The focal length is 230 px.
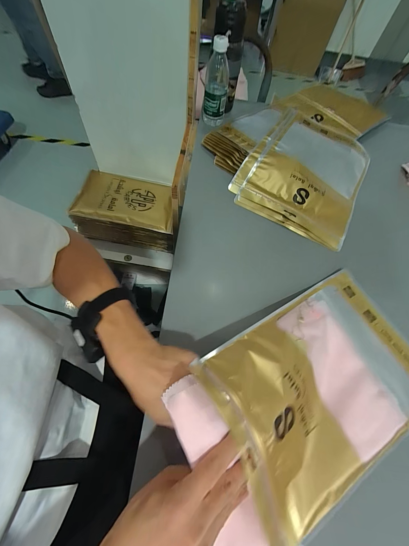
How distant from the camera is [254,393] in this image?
0.907ft

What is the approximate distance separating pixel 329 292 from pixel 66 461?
0.501 m

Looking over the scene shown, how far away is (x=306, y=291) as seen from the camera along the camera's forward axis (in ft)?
1.364

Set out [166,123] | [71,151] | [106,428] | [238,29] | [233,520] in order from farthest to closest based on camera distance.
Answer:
1. [71,151]
2. [166,123]
3. [238,29]
4. [106,428]
5. [233,520]

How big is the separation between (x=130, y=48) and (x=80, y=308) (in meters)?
0.600

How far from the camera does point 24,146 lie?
1507 millimetres

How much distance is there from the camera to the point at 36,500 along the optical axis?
0.299 meters

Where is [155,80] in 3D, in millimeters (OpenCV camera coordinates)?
(-125, -493, 585)

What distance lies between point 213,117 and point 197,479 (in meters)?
0.745

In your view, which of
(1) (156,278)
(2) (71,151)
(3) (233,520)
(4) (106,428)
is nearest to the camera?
(3) (233,520)

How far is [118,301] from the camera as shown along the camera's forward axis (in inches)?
12.13

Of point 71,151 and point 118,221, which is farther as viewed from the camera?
point 71,151

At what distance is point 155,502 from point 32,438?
7.14 inches

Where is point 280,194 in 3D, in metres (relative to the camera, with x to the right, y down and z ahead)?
(0.169, -0.174, 0.507)

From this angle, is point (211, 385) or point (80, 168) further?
point (80, 168)

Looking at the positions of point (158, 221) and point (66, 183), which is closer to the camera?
point (158, 221)

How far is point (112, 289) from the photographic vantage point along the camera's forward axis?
1.038ft

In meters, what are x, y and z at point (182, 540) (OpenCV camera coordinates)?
(-0.019, 0.231, 0.196)

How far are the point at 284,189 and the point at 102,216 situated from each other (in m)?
0.576

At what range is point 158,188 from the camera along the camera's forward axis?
855 mm

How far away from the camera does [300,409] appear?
0.985 feet

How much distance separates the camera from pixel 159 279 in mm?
1133

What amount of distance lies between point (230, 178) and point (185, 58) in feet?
0.848
